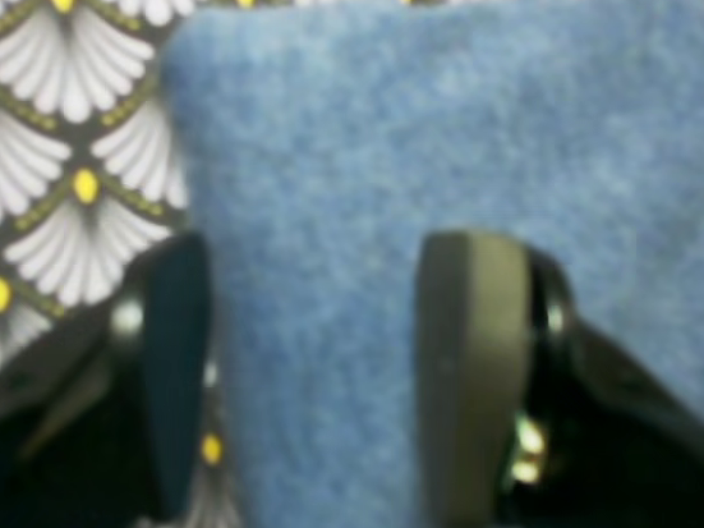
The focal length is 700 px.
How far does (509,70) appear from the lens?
0.13 m

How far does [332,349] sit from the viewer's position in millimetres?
122

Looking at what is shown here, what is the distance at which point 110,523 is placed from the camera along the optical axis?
9.4 cm

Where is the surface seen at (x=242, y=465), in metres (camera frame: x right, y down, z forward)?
(-0.021, 0.039, 0.131)

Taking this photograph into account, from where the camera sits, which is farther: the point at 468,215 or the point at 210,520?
the point at 210,520

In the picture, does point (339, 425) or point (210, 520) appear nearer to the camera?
point (339, 425)

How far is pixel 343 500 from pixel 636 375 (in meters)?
0.06

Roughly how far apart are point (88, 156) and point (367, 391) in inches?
2.96

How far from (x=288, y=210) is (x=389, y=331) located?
0.090 ft

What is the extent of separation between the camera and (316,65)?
121mm

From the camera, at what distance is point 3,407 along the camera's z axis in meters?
0.07

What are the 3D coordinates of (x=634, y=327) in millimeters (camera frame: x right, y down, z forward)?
(53, 12, 134)

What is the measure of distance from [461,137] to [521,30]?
0.02 meters

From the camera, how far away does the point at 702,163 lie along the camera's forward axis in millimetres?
136

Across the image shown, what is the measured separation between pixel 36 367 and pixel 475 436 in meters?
0.06

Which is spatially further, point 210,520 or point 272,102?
point 210,520

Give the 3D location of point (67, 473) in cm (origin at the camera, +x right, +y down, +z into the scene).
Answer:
(-3.5, 2.6, 8.2)

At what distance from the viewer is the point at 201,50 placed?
0.409 feet

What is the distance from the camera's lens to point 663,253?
5.33 inches

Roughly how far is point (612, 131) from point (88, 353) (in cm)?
9.9

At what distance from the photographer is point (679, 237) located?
136 mm
